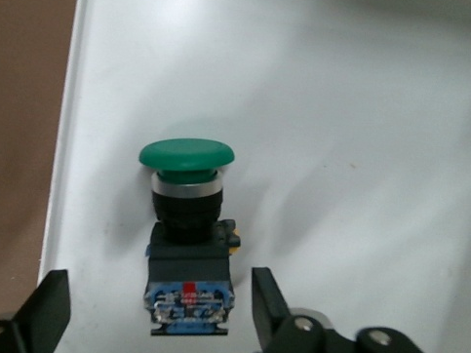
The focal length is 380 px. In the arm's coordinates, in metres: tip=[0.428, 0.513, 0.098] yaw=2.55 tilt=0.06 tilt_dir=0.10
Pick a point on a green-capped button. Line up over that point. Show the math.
Green-capped button: at (185, 229)
Spot straight below the gripper: (161, 272)
Offset right in the image ≈ 0.010 m
Offset up in the image ≈ 0.015 m
Image right, in the arm's axes = (cos(yaw), sin(yaw)) = (cos(2.55), sin(2.55)) = (-0.830, 0.558)
Image up, in the arm's axes = (-sin(yaw), cos(yaw)) = (-0.558, -0.830)
Move = offset right × image right + offset up × image up = 0.010 × (-0.830, 0.558) + 0.015 × (-0.558, -0.830) = (-0.017, -0.007) m
Target = tip + move = (0.428, 0.513) + (-0.017, -0.007) = (0.411, 0.506) m
Length of the move = √((-0.017)² + (-0.007)²) = 0.018 m
Already lined up (within 0.02 m)? 0.018 < 0.02, so yes
